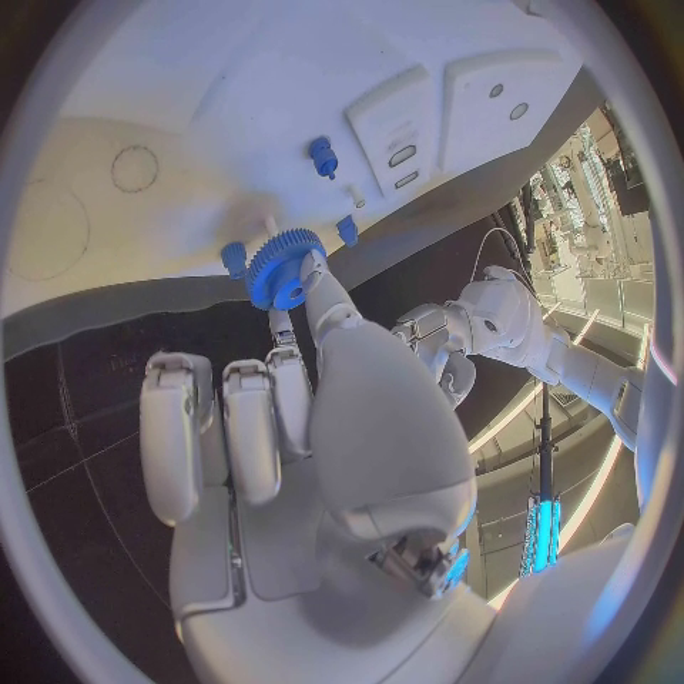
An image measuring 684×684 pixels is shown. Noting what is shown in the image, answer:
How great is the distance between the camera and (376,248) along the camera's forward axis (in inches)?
14.31

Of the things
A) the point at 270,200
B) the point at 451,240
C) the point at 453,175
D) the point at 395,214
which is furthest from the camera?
the point at 451,240

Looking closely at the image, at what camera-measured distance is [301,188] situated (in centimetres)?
12.5

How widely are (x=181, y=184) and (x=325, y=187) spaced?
0.105 meters

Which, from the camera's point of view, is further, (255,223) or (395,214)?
(395,214)

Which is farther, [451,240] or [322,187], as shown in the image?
[451,240]

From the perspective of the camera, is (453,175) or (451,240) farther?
(451,240)

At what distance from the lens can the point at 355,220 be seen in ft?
0.699

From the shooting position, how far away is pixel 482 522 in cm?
176.5

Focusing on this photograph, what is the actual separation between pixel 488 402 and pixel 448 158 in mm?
1402

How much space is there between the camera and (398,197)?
180mm

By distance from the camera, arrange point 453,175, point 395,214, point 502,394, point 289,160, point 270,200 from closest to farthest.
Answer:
point 289,160, point 270,200, point 453,175, point 395,214, point 502,394

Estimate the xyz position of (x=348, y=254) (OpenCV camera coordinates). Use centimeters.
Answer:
(2.2, -12.4, 32.6)

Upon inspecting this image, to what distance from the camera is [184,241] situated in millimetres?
105

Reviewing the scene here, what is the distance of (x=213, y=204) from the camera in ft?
0.310

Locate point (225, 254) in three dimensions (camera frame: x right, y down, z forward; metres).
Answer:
(-0.092, -0.059, 0.140)

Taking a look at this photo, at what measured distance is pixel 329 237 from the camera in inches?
8.96

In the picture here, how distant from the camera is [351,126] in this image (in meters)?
0.086

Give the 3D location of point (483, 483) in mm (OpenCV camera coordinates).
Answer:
(2356, 1809, 2199)

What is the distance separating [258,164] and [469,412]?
1414 mm

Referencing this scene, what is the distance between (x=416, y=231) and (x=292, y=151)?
342 mm

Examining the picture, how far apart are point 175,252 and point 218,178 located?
6.4 centimetres

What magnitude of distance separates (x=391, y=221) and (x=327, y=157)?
200mm
